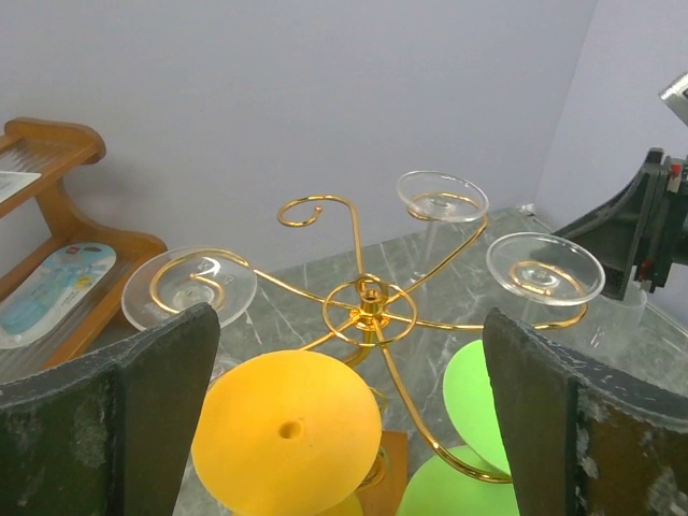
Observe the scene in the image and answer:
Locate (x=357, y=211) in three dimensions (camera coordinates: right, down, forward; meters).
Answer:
(0.025, -0.081, 0.805)

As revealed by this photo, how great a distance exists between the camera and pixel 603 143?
2.638ft

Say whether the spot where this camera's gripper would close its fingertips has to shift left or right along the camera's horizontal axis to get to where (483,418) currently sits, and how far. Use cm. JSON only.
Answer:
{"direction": "right", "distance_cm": 5.7}

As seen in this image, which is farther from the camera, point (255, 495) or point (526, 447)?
point (255, 495)

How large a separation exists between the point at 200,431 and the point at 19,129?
48.1 cm

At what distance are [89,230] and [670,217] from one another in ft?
1.99

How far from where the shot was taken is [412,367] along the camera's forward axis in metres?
0.64

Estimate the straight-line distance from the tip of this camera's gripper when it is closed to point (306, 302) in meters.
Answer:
0.59

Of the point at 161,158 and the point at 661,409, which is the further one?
the point at 161,158

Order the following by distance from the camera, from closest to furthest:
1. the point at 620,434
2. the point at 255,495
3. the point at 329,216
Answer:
the point at 620,434, the point at 255,495, the point at 329,216

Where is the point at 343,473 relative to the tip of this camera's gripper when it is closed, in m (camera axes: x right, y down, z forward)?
(-0.002, 0.061, 0.022)

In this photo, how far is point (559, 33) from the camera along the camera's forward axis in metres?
0.76

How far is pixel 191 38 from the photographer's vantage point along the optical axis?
0.55 meters

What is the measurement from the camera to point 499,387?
12.8 cm

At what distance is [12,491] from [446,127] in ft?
2.58

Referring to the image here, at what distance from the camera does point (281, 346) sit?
2.179ft

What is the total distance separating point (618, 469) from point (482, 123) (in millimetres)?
814

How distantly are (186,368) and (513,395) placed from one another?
0.09 m

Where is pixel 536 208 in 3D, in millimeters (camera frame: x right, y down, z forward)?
(421, -109, 988)

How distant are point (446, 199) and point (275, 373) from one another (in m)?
0.20

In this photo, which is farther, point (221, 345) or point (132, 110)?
point (221, 345)

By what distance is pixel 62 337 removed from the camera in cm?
47.4

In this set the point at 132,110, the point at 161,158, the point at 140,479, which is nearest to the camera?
the point at 140,479

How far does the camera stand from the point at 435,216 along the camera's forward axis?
0.33 meters

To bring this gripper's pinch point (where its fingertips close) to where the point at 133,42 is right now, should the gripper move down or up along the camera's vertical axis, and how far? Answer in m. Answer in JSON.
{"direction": "up", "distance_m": 0.260}

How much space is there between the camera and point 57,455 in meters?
0.07

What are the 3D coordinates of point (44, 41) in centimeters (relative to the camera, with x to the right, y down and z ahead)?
(-31.1, -22.6, 49.7)
